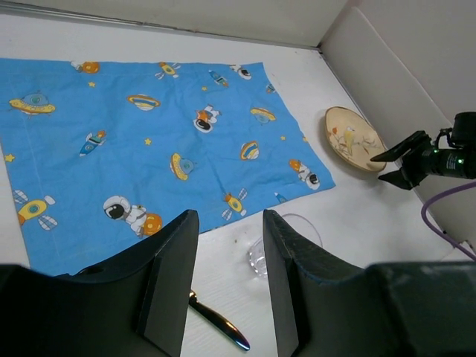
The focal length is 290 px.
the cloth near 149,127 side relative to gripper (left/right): left
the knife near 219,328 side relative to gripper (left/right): left
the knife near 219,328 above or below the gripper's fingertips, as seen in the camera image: below
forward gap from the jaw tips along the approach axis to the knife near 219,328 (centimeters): 1.0
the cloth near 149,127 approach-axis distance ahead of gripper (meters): 0.301
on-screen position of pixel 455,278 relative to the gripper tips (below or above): below
